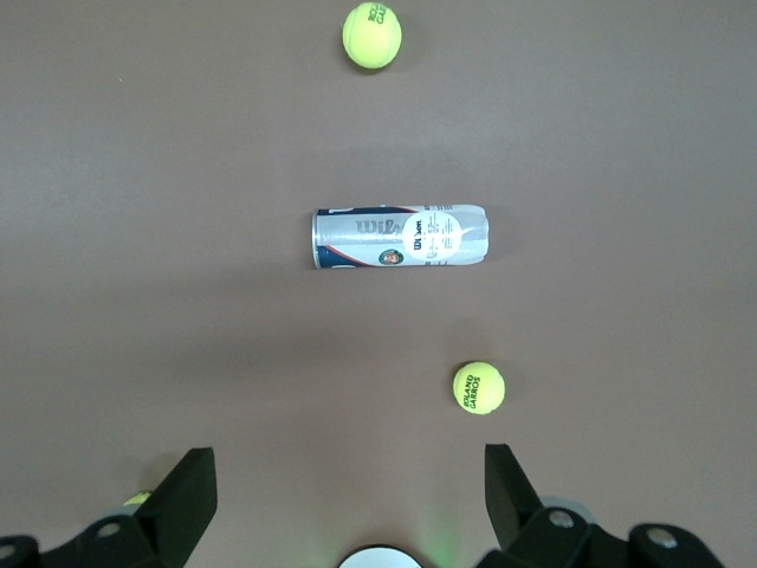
1. What is the two-direction offset between the gripper axis and the can at column 416, row 236? Measure in centimetres.
5.7cm right, then 7.4cm up
2. Is the can at column 416, row 236 still farther away than 21cm along the line the tool tip is pointing? True or false?
true
